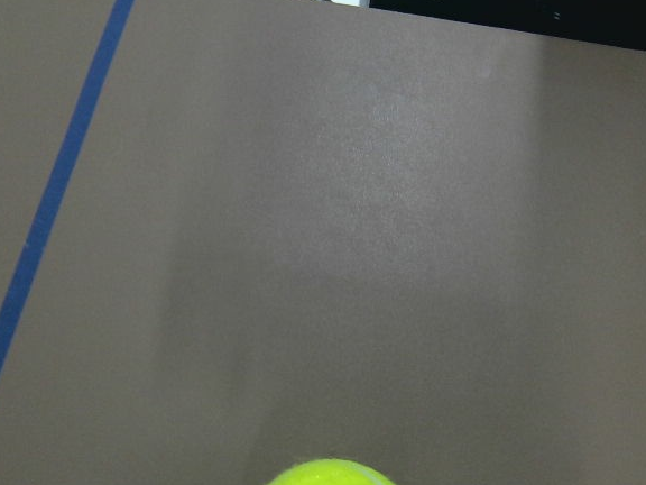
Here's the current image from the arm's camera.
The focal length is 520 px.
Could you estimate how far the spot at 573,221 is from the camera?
Estimated at 0.264 metres.
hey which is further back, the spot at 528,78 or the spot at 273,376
The spot at 528,78 is farther.
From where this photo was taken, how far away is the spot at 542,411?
It's 0.236 metres away.
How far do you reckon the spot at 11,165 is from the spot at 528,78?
0.280 metres
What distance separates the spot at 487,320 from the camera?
It's 0.248 metres away.
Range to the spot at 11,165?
It's about 0.265 metres away.
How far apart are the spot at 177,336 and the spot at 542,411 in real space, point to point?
My estimate is 0.172 metres.
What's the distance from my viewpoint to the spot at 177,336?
Depth: 0.242 metres.
